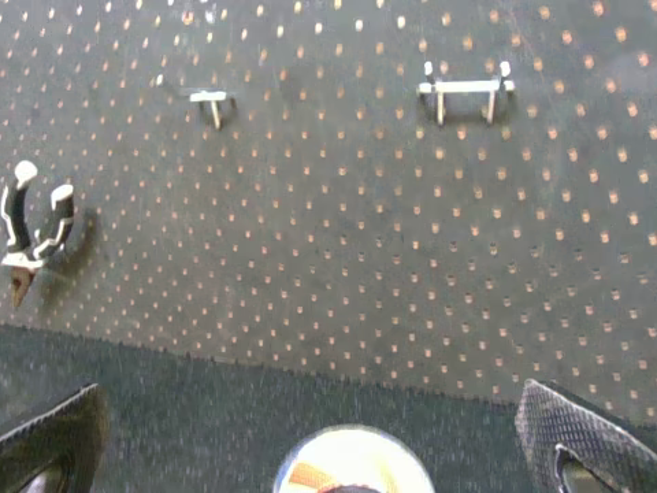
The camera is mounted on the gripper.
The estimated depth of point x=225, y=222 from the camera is 36 centimeters.
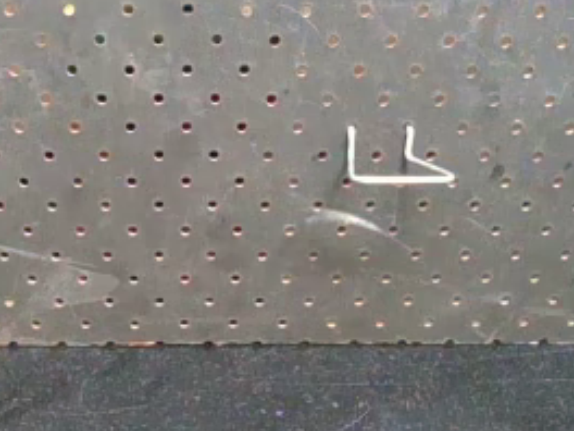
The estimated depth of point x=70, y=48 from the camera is 31 centimeters.
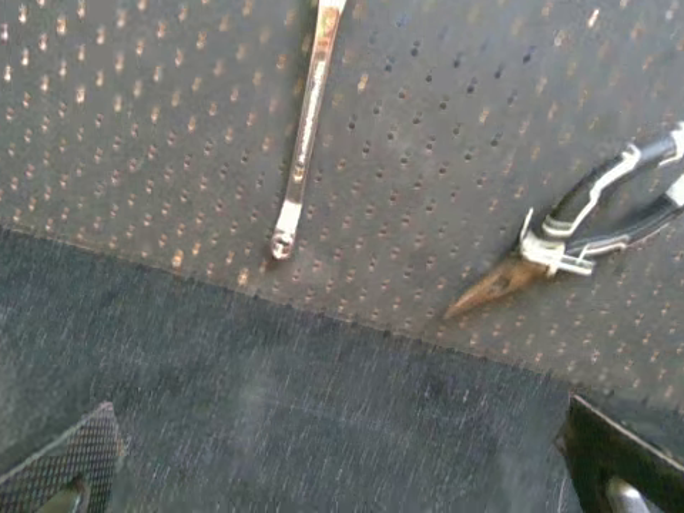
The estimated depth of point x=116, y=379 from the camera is 26 centimeters.
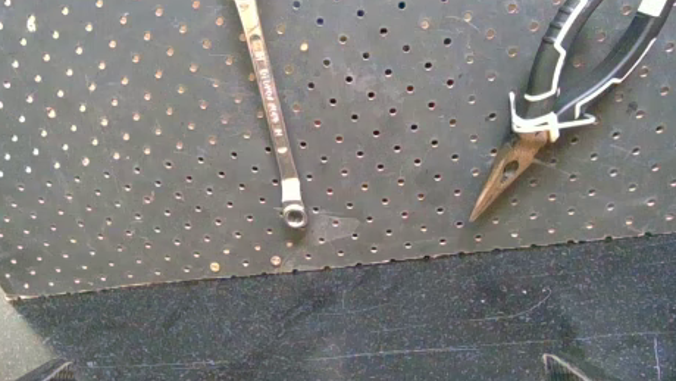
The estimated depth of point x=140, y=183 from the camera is 36 centimeters.
